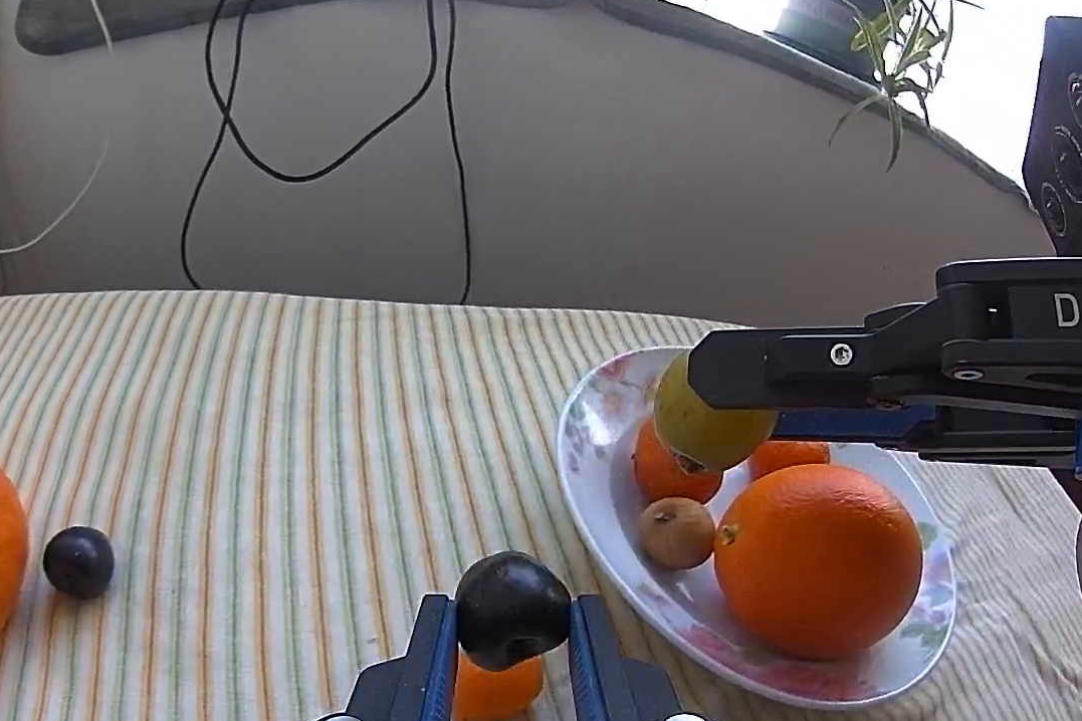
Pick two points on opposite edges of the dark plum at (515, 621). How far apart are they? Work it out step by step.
Real size ~ 2.2 cm
Edge pixels: (488, 557), (531, 659)
Size in the image = sqrt((531 - 488)**2 + (659 - 557)**2) = 111 px
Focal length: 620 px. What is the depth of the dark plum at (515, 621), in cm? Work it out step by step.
Depth = focal length * real size / size in the image = 620 * 2.2 / 111 = 12.3 cm
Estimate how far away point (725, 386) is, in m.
0.14
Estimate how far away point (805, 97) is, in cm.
44.4
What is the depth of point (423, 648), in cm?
9.8
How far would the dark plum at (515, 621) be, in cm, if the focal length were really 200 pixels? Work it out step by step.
Depth = focal length * real size / size in the image = 200 * 2.2 / 111 = 4.0 cm
